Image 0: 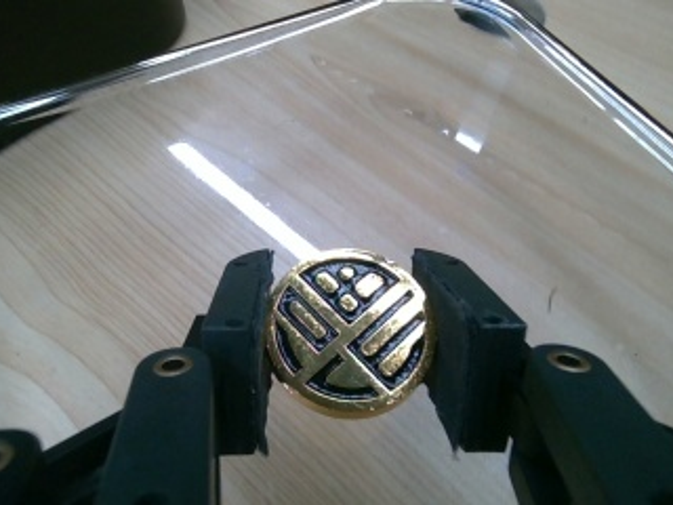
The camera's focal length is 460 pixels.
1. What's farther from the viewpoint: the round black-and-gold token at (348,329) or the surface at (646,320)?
The surface at (646,320) is more distant.
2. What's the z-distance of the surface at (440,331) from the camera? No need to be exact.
Its depth is about 9 centimetres.
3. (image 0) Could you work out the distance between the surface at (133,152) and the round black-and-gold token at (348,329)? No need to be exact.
15 centimetres
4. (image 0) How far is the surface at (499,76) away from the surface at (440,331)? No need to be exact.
19 centimetres
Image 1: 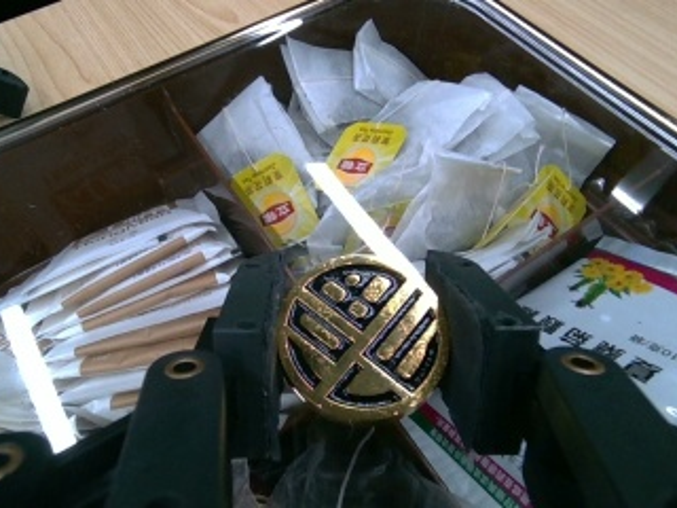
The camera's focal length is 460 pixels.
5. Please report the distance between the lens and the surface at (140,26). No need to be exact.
Close to 28 centimetres.
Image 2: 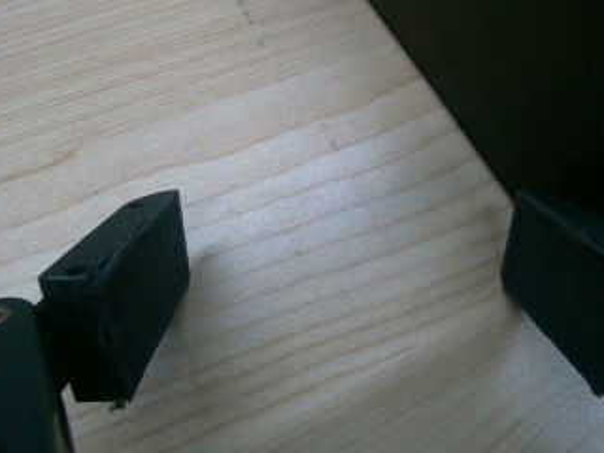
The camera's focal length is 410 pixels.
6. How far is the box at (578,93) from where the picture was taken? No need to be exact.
Looks like 8 centimetres.
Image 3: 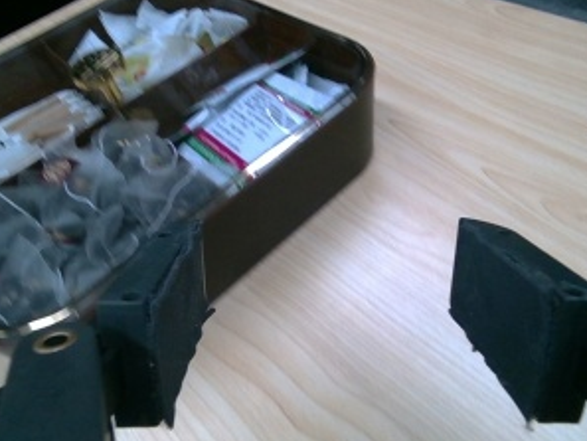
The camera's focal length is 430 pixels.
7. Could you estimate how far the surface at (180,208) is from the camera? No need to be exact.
21 centimetres or so.
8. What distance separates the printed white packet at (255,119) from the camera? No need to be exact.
Maybe 25 centimetres.
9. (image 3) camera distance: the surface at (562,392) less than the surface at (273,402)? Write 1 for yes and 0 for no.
1
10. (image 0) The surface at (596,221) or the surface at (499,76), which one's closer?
The surface at (596,221) sits closer.
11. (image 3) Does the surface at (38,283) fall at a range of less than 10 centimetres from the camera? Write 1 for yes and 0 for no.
0
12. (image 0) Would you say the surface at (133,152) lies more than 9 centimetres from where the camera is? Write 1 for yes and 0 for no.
1
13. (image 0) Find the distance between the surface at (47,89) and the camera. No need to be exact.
Around 19 centimetres.
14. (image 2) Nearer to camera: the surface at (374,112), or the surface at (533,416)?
I'd say the surface at (533,416).
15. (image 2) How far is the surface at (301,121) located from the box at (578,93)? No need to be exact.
Approximately 7 centimetres.
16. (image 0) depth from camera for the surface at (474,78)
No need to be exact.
Maybe 23 centimetres.
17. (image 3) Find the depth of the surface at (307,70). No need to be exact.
Maybe 29 centimetres.
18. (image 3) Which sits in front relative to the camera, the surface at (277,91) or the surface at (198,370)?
The surface at (198,370).
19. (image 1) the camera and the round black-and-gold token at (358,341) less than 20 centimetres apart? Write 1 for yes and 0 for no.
1
